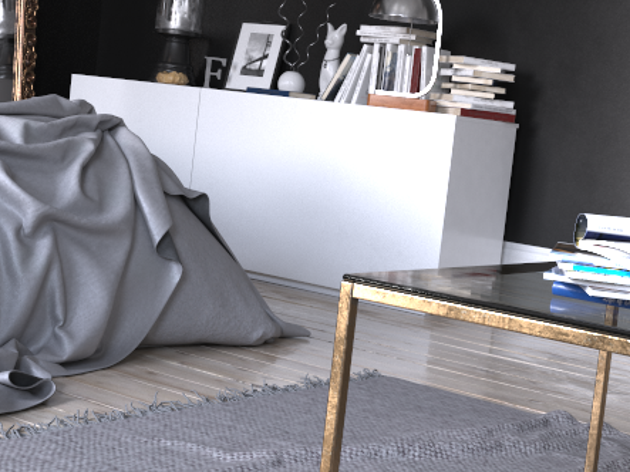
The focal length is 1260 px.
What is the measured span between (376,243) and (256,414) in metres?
2.28

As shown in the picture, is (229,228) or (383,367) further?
(229,228)

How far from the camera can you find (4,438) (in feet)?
9.62

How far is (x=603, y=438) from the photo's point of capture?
3497 millimetres

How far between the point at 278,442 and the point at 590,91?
310cm

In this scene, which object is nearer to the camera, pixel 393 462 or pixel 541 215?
pixel 393 462

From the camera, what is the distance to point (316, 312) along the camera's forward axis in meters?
5.29

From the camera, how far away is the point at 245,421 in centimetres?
331

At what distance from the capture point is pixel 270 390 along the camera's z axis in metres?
3.70

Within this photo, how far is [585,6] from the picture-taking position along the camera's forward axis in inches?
223

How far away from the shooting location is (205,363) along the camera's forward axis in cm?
402

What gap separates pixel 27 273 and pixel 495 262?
270 cm

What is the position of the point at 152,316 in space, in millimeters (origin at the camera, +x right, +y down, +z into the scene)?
(-507, 251, 4011)

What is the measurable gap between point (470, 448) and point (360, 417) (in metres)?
0.40

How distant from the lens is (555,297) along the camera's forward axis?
2042 millimetres

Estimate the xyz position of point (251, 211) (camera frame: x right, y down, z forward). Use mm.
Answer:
(-302, -119, 6026)

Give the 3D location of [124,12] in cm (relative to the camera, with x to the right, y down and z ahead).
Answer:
(-112, -132, 745)

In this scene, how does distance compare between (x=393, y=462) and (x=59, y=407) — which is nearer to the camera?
(x=393, y=462)

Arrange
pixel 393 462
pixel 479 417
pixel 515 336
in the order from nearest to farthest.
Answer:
pixel 393 462, pixel 479 417, pixel 515 336

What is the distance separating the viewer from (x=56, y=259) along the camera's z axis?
12.3 feet

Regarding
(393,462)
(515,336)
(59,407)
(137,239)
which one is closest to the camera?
(393,462)

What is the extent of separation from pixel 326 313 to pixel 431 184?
724 millimetres

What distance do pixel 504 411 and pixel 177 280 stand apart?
1.12 m
